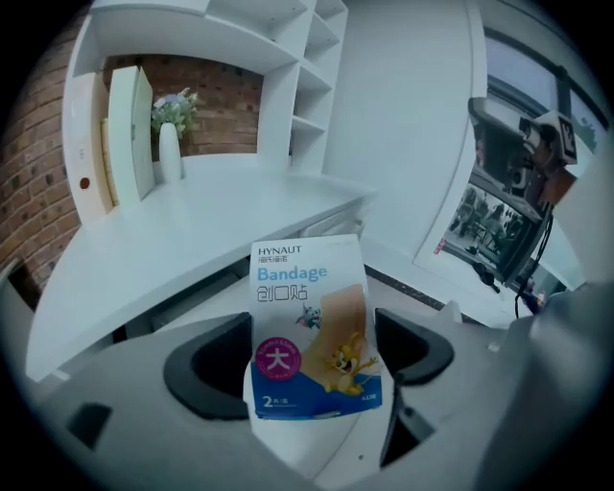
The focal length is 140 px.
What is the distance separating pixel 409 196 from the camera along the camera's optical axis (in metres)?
0.829

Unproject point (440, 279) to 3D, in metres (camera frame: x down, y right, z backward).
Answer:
(0.289, 1.065, -0.920)

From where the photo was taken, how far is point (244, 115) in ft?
1.814

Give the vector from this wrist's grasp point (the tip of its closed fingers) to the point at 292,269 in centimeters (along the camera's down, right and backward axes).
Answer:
(-3.4, -2.1, 0.2)

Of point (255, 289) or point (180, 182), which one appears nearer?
point (255, 289)

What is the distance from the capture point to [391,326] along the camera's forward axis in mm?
82

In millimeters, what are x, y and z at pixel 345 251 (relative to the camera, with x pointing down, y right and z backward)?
(6, 29, -114)

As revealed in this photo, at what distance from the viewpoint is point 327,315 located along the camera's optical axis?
0.098m

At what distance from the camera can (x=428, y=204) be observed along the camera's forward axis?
0.777 m

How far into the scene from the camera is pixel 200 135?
0.451m

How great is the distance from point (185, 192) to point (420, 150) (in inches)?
45.31

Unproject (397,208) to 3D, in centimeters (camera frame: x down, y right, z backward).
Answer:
(-24.8, 61.4, -90.5)

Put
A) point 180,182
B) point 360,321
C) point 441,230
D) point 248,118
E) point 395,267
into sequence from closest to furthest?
point 360,321 → point 180,182 → point 248,118 → point 441,230 → point 395,267

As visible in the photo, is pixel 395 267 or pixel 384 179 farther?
pixel 395 267

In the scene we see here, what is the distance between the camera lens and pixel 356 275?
4.25 inches

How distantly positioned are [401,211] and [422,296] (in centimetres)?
76.7

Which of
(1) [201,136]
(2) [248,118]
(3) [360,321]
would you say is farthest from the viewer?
(2) [248,118]

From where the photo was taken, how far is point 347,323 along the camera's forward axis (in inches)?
3.79

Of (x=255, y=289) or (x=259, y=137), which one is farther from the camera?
(x=259, y=137)

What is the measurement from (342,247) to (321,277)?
30 mm

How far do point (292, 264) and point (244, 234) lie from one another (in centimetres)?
10.4

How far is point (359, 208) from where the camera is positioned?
0.469 m

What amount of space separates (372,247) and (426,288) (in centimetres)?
59.5

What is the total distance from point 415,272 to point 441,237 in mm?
354

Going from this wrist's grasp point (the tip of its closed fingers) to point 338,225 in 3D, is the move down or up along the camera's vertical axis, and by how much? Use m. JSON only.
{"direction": "up", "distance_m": 0.102}

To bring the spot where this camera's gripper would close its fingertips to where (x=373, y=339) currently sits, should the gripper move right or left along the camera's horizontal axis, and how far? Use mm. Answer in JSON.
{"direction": "right", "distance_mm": 41}

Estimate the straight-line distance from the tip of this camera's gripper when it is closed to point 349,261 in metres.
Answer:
0.046
